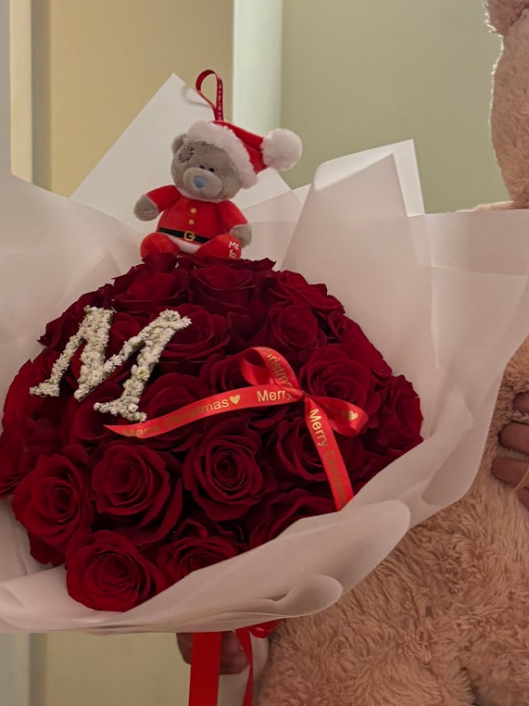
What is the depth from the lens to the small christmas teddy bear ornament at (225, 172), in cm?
83.2
